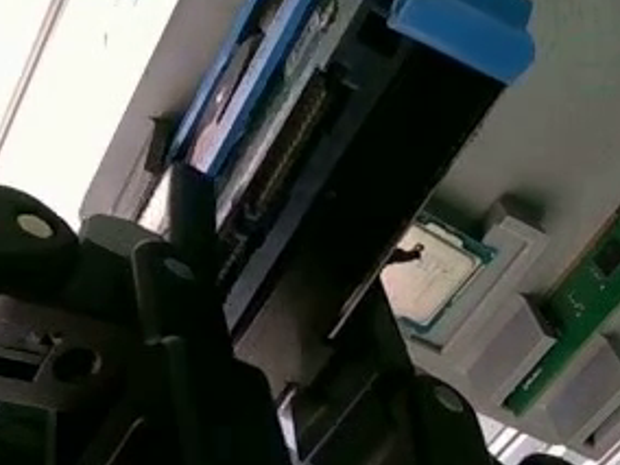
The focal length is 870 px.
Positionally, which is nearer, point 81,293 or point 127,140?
point 81,293

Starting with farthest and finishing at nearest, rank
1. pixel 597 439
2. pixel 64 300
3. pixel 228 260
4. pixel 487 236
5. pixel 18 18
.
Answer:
pixel 597 439
pixel 487 236
pixel 18 18
pixel 228 260
pixel 64 300

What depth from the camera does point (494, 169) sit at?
0.282 metres

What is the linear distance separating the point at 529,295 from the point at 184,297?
217 mm

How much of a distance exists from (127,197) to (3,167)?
0.147ft

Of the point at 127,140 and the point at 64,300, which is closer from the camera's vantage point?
the point at 64,300

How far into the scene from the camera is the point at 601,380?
1.008ft

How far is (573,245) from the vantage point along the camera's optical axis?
0.978ft

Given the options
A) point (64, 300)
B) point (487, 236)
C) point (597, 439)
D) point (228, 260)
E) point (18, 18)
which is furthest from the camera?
point (597, 439)

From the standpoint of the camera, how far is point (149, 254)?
114mm

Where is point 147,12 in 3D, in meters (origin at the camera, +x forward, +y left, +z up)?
(0.259, 0.049, 0.065)

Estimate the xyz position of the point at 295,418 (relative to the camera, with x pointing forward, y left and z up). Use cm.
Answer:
(13.9, 0.2, -3.0)

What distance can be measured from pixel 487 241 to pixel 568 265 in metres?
0.034

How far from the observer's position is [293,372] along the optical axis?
0.135 m

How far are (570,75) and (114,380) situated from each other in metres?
0.200

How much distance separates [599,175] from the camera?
0.287 meters

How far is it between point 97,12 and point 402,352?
169 mm

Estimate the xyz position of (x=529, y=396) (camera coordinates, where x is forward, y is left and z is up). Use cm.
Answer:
(29.3, -7.2, -5.5)

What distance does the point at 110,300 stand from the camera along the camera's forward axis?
0.364ft

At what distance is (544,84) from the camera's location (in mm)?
271

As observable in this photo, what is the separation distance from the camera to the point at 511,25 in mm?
110

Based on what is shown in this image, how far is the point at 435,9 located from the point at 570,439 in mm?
236
